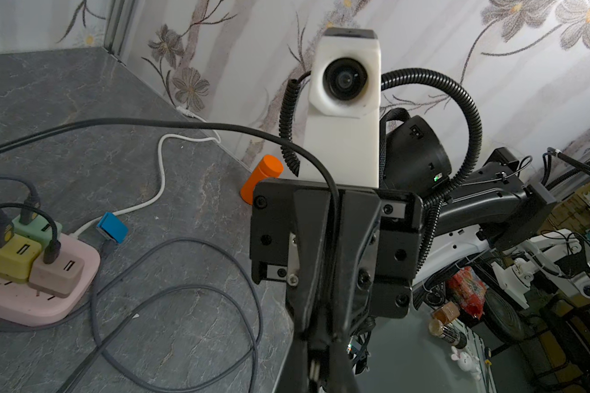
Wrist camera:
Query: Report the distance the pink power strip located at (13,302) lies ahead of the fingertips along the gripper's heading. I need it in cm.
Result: 16.9 cm
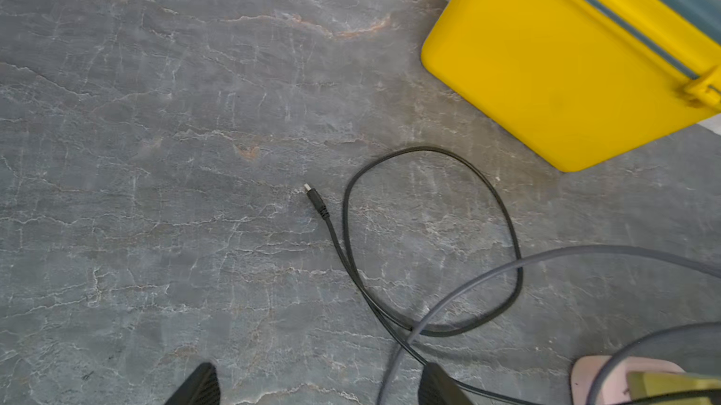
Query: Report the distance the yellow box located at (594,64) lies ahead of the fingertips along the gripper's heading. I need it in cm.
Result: 19.7 cm
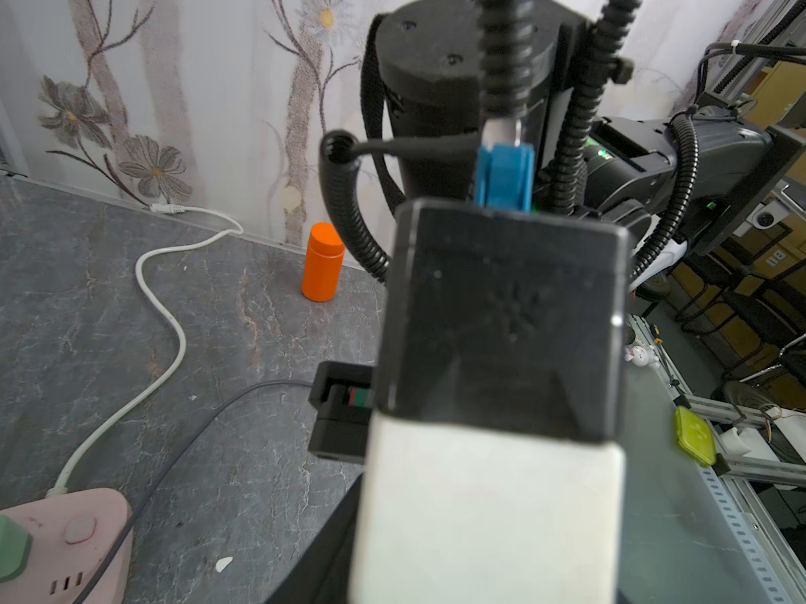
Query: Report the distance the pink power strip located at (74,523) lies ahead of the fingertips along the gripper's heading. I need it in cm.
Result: 9.5 cm
